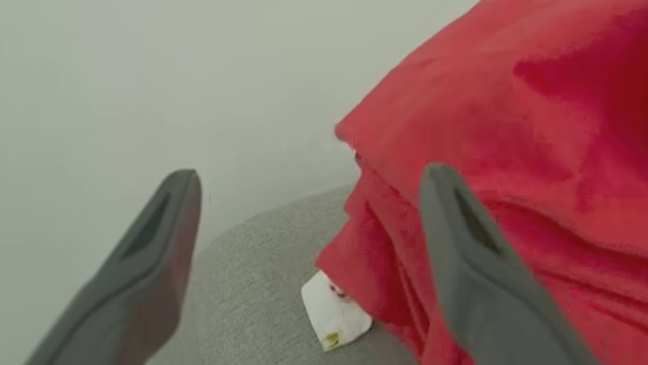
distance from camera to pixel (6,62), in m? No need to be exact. Pixel (6,62) lies at roughly 0.30 metres from the camera.
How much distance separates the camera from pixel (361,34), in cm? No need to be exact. The camera sees pixel (361,34) at a depth of 37 centimetres.
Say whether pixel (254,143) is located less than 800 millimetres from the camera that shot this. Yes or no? Yes
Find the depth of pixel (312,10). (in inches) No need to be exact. Pixel (312,10) has a depth from the camera of 14 inches.
